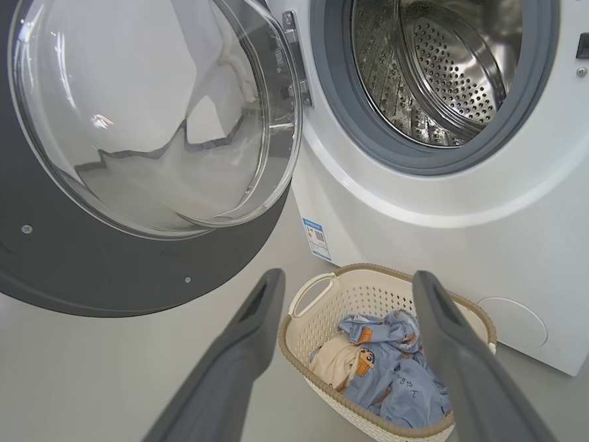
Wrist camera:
**Question:** How far is the spot at (541, 116) from me, looking through this camera?
**Answer:** approximately 0.296 metres

**Question:** How far away from the viewer does the basket seen at (312, 331) sit?
**Answer:** approximately 0.532 metres

**Question:** How far does the blue label seen at (316, 239) lie from the point of view of this shot?
**Answer:** approximately 0.734 metres

**Question:** Hey, which is nearer the camera, the spot at (316, 113) or the spot at (22, 252)?
**Answer:** the spot at (22, 252)

**Question:** Tell which is farther away: the spot at (494, 12) or the spot at (490, 283).
**Answer:** the spot at (494, 12)

